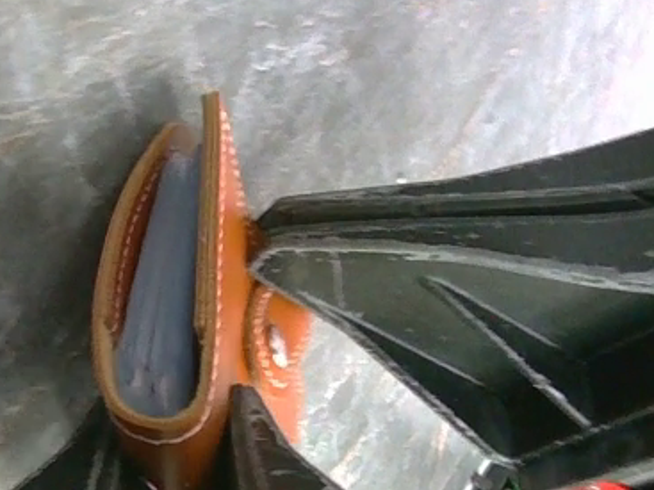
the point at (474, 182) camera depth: 17 centimeters
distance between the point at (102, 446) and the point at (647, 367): 11 centimeters
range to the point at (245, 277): 15 centimeters
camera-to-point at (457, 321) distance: 17 centimeters
